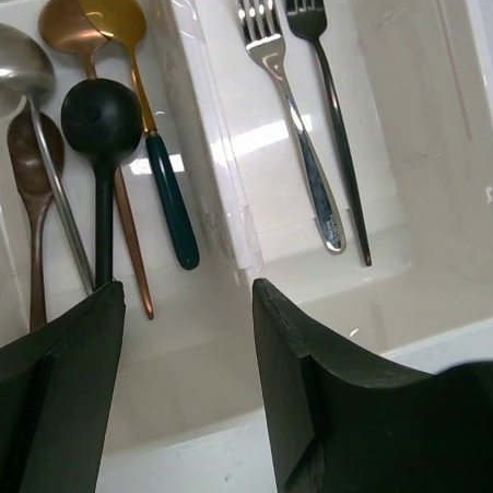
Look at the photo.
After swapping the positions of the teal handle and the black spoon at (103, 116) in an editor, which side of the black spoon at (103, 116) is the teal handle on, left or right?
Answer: Left
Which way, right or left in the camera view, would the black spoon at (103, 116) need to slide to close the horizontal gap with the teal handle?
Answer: Right
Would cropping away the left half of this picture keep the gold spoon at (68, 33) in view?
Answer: No
